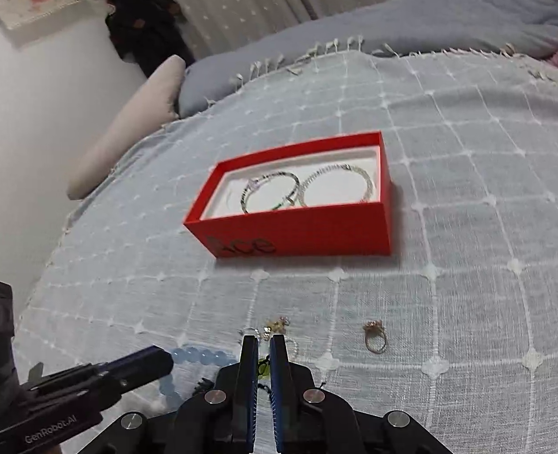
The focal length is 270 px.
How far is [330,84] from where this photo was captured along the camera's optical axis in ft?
1.633

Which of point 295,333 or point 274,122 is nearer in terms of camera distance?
point 295,333

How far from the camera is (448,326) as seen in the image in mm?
144

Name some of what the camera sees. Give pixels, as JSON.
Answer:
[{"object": "gold ring", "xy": [374, 338]}]

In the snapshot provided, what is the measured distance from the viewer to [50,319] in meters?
0.408

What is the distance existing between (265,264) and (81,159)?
3.390 ft

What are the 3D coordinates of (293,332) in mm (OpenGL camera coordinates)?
(11, -77, -191)

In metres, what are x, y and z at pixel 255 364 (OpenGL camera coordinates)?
(-0.008, -0.051, -0.092)

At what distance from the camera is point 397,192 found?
239mm

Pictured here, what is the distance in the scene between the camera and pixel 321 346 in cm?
17.4

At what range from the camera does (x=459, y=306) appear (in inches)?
5.83

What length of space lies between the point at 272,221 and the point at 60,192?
1672mm

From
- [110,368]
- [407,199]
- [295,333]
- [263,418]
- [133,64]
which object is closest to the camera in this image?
[110,368]

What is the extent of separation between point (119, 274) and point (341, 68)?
0.609 metres

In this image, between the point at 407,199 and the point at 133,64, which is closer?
the point at 407,199

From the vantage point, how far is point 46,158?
116.0 cm

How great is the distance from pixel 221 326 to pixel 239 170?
164 mm

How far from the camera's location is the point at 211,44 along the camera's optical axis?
1.875 meters
